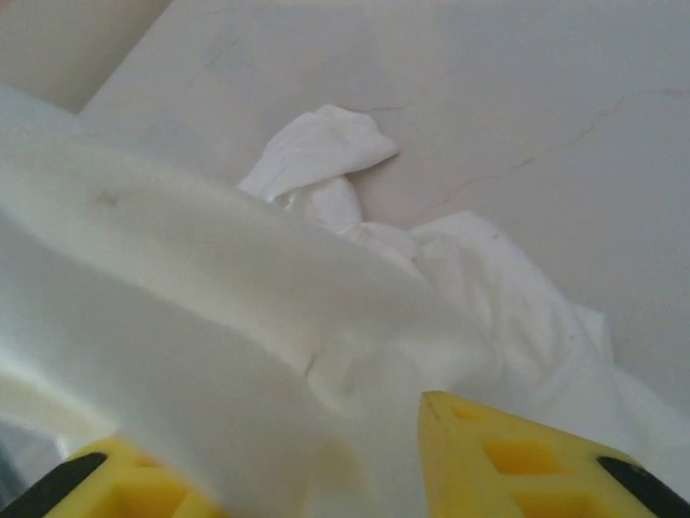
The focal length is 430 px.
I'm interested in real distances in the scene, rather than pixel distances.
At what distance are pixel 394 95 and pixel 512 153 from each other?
4.87 inches

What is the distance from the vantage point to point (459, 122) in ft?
1.09

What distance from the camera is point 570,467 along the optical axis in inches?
2.44

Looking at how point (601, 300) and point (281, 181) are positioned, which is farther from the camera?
point (281, 181)

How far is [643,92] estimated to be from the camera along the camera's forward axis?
285 millimetres

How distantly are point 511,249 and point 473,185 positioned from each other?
0.08 metres

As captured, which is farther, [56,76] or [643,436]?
[56,76]

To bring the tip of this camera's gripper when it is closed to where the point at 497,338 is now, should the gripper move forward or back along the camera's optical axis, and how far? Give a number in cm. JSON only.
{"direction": "forward", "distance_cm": 13.7}

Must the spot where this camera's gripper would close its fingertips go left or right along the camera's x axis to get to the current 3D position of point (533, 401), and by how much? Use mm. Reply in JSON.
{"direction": "right", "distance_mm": 89}

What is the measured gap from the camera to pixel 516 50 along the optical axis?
342 millimetres

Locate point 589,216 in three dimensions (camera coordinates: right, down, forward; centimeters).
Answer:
(15.4, -2.7, 26.3)

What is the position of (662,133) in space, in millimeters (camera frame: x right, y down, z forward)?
(204, -80, 268)

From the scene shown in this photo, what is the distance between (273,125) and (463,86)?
18.1 cm

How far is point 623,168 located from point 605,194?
0.072ft

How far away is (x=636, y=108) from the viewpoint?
0.28m

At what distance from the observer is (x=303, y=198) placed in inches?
12.38

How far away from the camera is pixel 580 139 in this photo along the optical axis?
288 millimetres

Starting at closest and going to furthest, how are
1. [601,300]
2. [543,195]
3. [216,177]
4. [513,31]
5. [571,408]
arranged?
1. [571,408]
2. [601,300]
3. [543,195]
4. [513,31]
5. [216,177]

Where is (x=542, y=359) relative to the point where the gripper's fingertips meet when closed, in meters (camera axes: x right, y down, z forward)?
(0.098, 0.017, 0.116)

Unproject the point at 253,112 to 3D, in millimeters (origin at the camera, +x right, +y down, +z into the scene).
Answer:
(-92, -151, 436)

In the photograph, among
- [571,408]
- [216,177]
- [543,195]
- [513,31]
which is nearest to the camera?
[571,408]

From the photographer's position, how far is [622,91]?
29.1cm

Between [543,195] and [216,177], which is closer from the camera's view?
[543,195]

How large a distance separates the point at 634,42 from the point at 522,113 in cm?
9.2

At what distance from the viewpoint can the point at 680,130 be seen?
0.27m

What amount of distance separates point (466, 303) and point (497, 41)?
245 millimetres

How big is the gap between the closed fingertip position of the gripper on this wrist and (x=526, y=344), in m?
0.16
